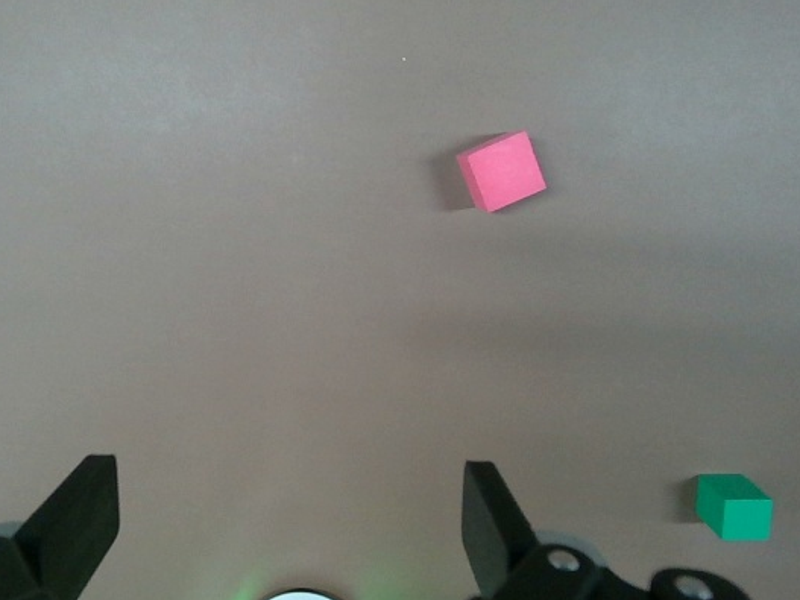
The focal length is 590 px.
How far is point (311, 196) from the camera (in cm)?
63.1
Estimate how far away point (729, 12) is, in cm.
57.4
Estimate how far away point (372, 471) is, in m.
0.691
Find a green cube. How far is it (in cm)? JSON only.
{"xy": [733, 506], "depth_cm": 62.5}
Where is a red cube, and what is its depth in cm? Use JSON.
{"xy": [501, 172], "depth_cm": 55.9}
